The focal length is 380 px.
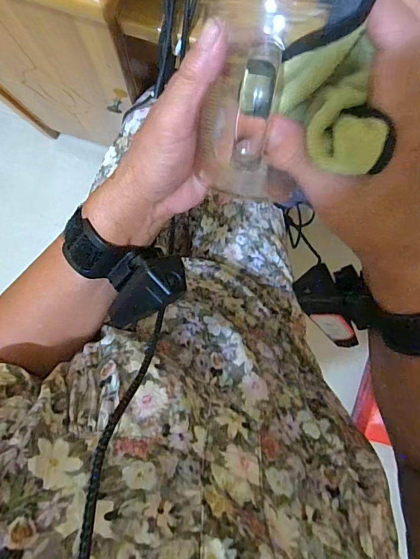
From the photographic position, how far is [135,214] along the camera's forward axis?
0.847ft

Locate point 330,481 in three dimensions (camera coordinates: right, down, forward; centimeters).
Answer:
(7.5, 12.0, 29.3)

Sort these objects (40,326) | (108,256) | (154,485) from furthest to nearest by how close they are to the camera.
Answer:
(40,326) > (108,256) > (154,485)

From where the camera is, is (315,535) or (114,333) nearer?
(315,535)

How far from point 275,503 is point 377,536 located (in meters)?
0.060

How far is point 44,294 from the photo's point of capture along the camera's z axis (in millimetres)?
298

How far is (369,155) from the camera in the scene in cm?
17.2

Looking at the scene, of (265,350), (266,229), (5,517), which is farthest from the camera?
(266,229)

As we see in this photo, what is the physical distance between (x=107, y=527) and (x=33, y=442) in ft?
0.194

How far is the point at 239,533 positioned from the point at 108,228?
0.593 ft

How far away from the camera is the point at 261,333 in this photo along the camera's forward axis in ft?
1.316

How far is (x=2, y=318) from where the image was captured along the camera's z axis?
1.037ft

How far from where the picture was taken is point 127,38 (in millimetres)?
342

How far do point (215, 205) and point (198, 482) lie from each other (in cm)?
35.8

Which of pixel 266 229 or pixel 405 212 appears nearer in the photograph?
pixel 405 212

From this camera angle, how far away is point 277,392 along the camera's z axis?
1.145 ft

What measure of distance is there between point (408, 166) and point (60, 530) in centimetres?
23.9

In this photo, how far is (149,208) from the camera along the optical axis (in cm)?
25.8

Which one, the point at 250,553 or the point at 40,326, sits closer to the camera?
the point at 250,553

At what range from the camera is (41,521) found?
0.680ft

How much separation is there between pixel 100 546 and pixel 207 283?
0.931ft

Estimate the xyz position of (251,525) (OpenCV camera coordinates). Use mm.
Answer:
(19, 119, 236)

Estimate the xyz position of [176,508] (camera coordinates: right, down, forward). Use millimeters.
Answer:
(-20, 111, 232)
